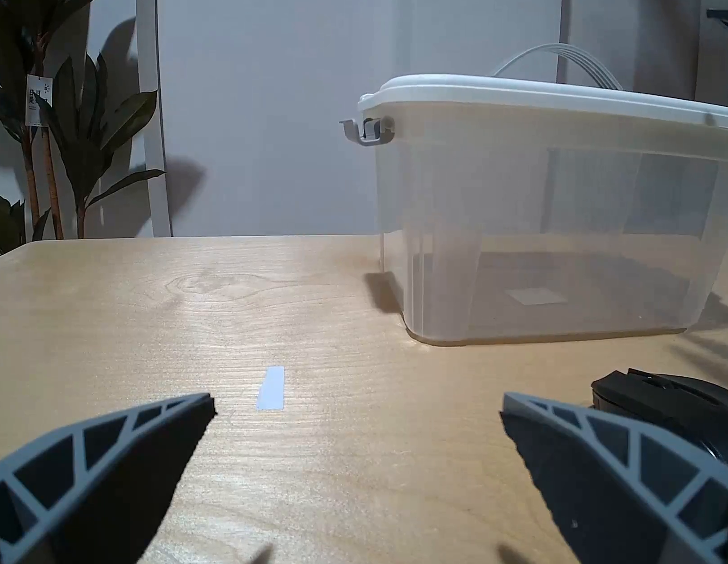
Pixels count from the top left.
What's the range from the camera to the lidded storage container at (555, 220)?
about 0.276m
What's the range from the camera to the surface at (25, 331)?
about 0.305m
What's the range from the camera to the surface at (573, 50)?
about 1.530m
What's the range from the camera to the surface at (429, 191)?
about 0.266m
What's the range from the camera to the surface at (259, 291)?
about 0.390m
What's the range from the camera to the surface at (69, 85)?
about 1.031m
